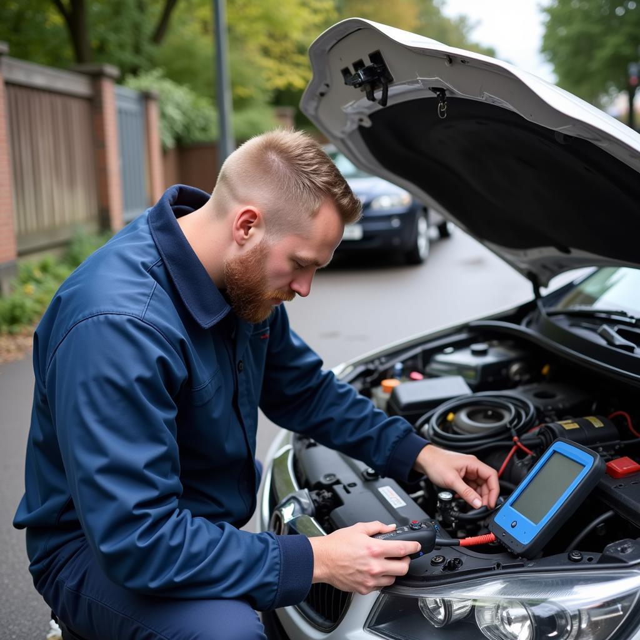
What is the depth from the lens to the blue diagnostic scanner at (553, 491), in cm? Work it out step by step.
Edge pixels: (586, 447), (506, 548)
Physical span parallel to the image plane ≈ 31.6 cm
Apparent span = sqrt((586 - 506)^2 + (548 - 447)^2) = 129 px
Focal length ≈ 720 px
Distance = focal length * physical span / apparent span = 720 * 31.6 / 129 = 176.4 cm
